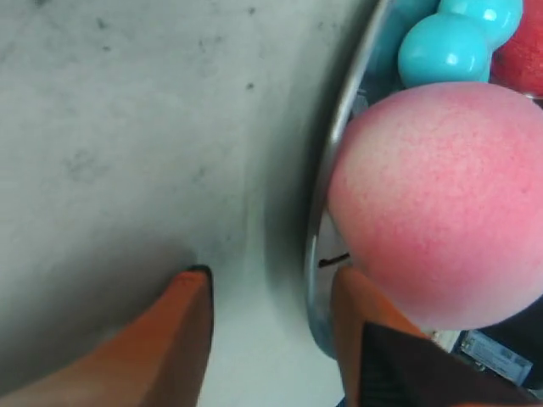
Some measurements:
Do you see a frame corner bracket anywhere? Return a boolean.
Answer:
false
